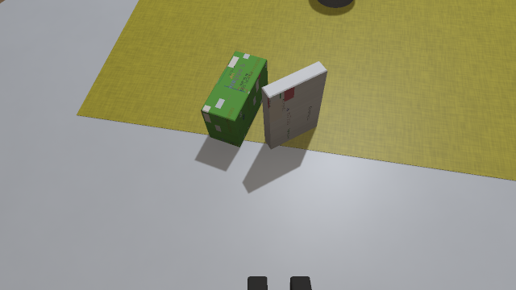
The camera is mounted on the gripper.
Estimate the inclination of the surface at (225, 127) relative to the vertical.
0°
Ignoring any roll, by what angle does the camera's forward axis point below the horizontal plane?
61°
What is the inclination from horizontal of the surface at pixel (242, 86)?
0°
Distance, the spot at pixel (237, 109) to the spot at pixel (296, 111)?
4.9cm
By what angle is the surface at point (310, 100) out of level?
90°
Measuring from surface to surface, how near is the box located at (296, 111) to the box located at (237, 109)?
1.9cm
